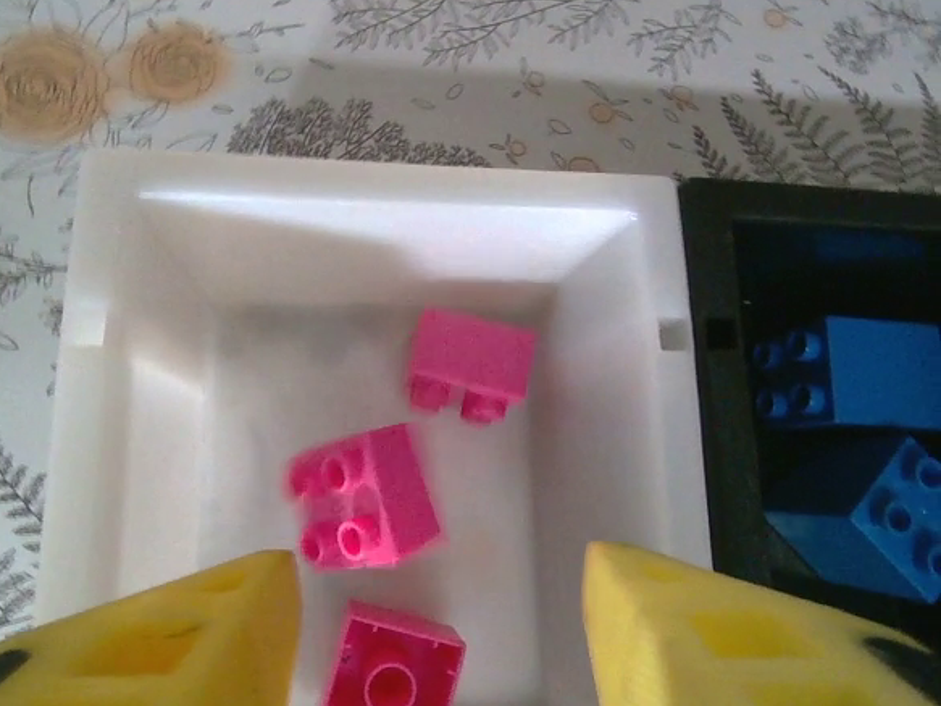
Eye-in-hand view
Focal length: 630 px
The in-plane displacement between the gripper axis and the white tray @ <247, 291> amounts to 0.05 m left and 0.01 m up.
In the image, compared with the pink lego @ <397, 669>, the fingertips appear higher.
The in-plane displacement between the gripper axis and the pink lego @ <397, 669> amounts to 0.01 m left and 0.07 m down.
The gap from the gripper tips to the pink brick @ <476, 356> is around 0.08 m.
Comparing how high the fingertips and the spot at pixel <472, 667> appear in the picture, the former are higher.
